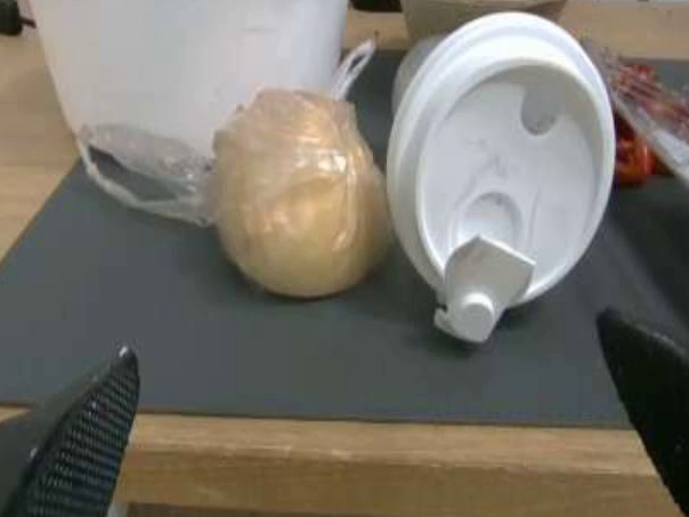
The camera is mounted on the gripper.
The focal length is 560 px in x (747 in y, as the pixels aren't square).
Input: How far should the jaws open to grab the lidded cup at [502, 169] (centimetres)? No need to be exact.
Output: 9 centimeters.
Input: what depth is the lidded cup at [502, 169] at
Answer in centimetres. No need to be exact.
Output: 21 centimeters.
